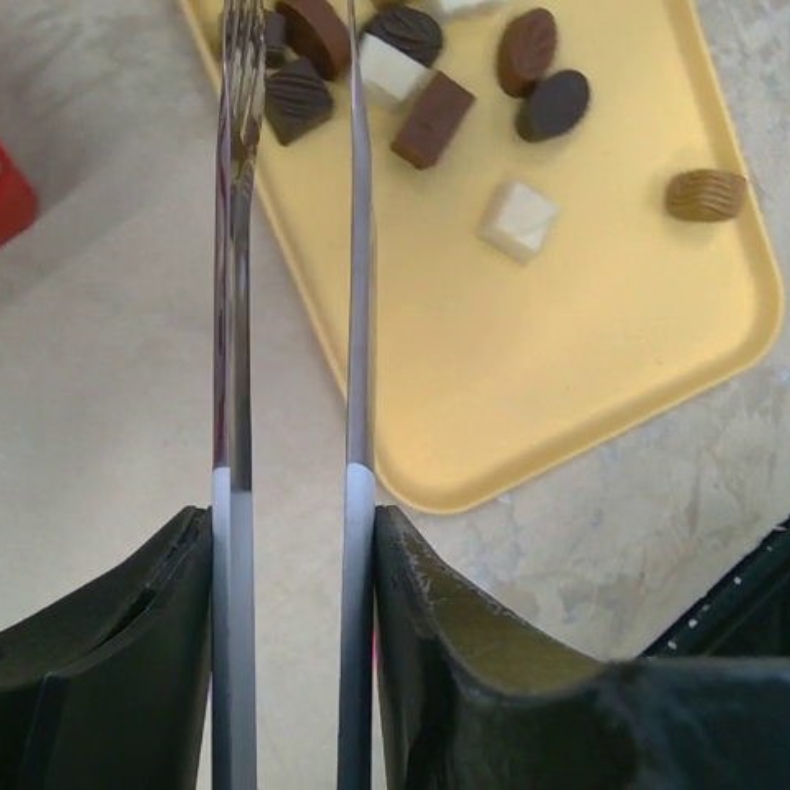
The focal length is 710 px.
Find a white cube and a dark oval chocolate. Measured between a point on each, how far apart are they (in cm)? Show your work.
White cube: pixel (519, 218), depth ≈ 30.4 cm
Dark oval chocolate: pixel (557, 106), depth ≈ 30.1 cm
Difference in the image plane ≈ 5.0 cm
Depth difference = 30.4 − 30.1 = 0.3 cm
Distance = √(difference in the image plane² + depth difference²) = √(5.0² + 0.3²) = 5.0 cm
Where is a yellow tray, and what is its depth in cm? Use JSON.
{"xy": [539, 353], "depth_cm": 32.5}
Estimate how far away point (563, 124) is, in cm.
30.3
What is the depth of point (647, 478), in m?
0.344
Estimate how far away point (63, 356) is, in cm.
28.1
